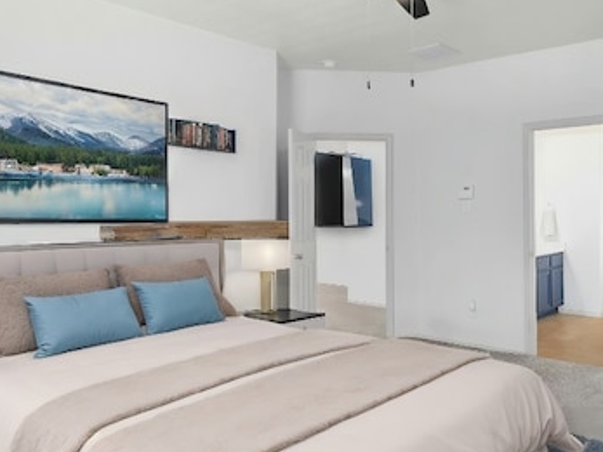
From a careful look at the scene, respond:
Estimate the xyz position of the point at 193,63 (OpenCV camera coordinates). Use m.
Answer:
(-0.81, -1.26, 4.54)

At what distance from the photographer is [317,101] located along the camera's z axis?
5648mm

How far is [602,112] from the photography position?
4.38 m

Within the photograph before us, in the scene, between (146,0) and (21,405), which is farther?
(146,0)

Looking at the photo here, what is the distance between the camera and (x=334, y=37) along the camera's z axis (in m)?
4.64

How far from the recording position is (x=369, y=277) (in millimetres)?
8220

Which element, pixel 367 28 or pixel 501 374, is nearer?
pixel 501 374

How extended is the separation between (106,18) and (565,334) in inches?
199

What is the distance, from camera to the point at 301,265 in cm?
522

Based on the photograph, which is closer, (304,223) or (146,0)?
(146,0)

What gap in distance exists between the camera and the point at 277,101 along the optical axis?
5.30 m

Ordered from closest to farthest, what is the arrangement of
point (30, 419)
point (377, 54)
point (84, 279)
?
1. point (30, 419)
2. point (84, 279)
3. point (377, 54)

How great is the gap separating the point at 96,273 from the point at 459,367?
2.25m

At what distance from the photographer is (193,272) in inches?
159

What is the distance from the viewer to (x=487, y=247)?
5.19 meters

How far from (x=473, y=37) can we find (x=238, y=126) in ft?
6.76

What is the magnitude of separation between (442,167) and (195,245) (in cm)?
252

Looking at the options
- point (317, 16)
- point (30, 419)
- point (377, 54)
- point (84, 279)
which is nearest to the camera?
point (30, 419)

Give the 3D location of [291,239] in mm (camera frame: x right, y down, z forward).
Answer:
(-72, 112, 5026)

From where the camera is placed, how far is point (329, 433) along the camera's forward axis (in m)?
1.96

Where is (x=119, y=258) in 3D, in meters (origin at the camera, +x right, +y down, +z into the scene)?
(-1.20, 0.21, 4.02)

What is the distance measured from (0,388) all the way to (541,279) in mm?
5450

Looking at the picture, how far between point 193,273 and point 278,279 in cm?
128
